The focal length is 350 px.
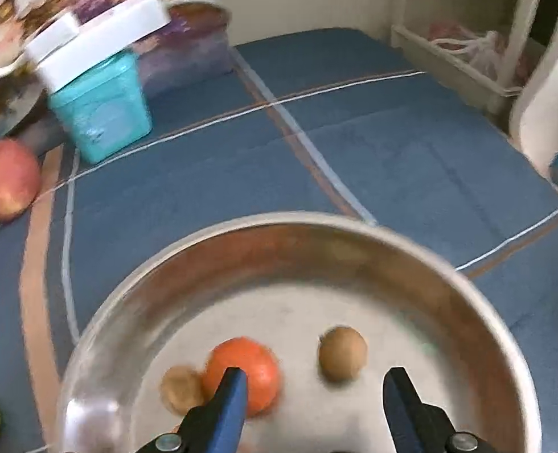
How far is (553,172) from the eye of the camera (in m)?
0.26

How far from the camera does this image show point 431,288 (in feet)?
0.55

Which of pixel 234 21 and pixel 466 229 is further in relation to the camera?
pixel 234 21

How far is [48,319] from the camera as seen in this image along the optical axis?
196mm

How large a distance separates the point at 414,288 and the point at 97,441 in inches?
7.40

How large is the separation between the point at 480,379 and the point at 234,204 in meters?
0.19

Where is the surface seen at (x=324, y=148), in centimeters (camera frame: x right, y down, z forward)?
(3.5, -6.3, 27.4)

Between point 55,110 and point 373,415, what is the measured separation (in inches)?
12.81

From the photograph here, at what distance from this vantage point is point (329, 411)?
6.14 inches

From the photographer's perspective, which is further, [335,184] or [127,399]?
[335,184]

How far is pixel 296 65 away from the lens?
0.37 m

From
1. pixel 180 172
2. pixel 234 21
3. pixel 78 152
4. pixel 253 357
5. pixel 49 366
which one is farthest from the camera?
pixel 234 21

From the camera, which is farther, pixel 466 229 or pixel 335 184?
pixel 335 184

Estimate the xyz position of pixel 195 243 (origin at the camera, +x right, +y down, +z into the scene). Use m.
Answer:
(-0.045, 0.008, 0.185)

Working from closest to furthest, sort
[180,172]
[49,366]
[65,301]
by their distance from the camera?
1. [49,366]
2. [65,301]
3. [180,172]

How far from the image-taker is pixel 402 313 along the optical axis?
0.579 ft

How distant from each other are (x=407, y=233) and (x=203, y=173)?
15.6 cm

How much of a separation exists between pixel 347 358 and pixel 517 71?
378 millimetres

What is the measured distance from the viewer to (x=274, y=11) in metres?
0.41

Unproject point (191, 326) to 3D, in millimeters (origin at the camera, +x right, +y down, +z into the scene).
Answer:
(-50, 55, 187)

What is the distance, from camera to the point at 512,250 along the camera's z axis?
204 millimetres

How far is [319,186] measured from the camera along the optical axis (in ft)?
0.81

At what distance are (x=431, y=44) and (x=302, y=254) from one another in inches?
15.01
